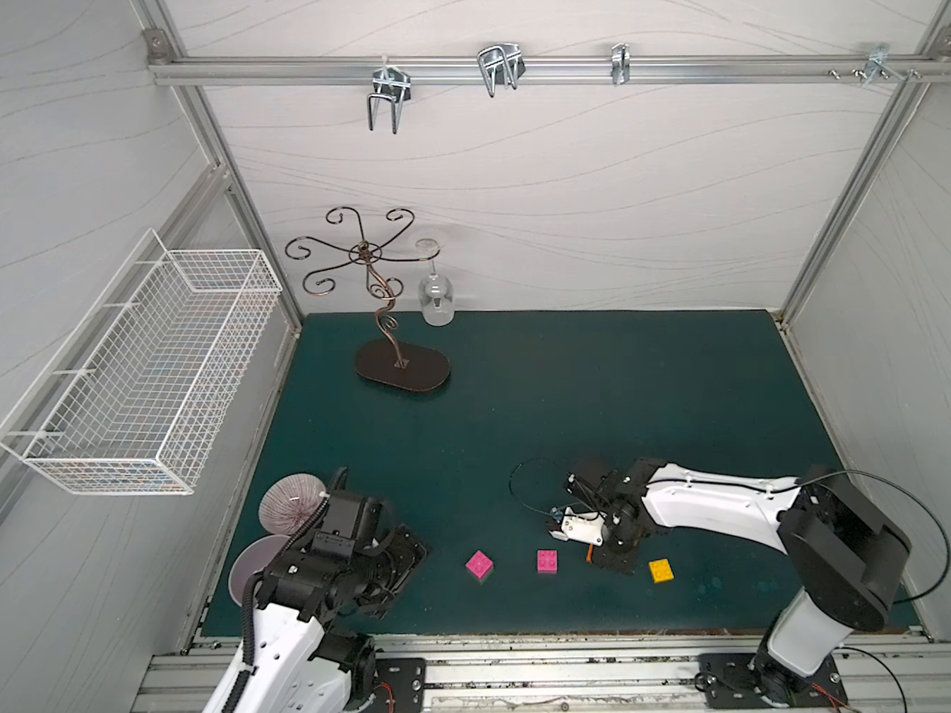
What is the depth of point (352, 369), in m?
1.12
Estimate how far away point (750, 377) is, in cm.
113.8
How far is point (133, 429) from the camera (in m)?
0.66
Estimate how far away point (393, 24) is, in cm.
78.8
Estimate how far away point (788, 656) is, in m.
0.63
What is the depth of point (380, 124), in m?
0.76
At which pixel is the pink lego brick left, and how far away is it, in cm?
(480, 565), 82.5 cm
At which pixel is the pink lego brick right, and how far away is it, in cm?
(546, 560), 85.3 cm
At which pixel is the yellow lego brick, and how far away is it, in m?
(661, 569), 0.856 m
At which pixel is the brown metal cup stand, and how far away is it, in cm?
(390, 363), 111.6 cm
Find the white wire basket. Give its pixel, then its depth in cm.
(136, 400), 69.2 cm
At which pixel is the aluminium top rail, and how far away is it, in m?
(162, 70), 0.788 m
